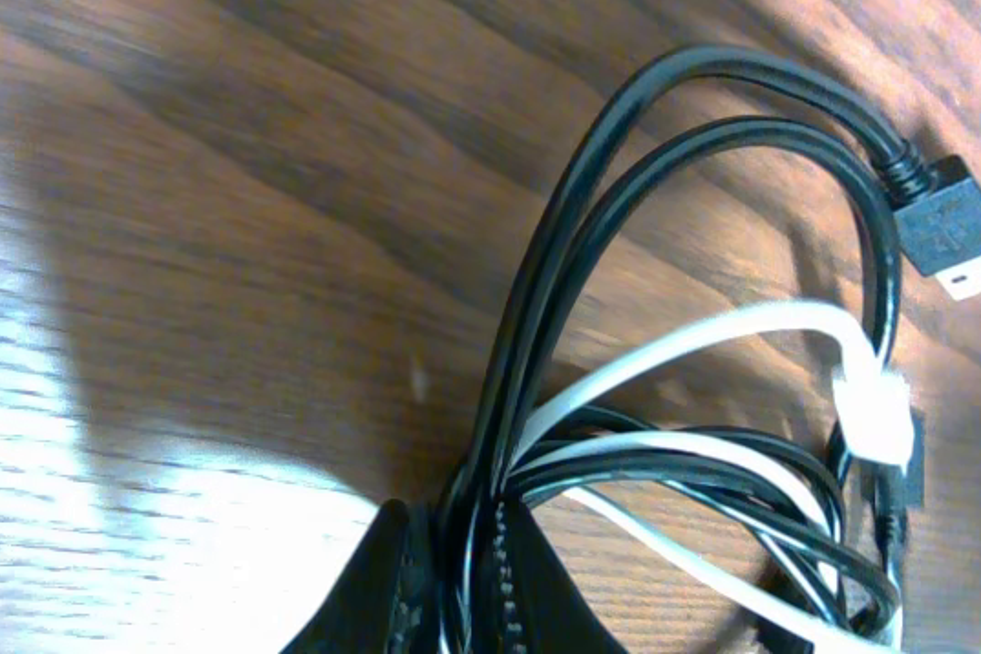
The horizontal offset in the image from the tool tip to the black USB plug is 9.4 cm to the right.
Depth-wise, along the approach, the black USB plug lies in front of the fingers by 3.6 cm.
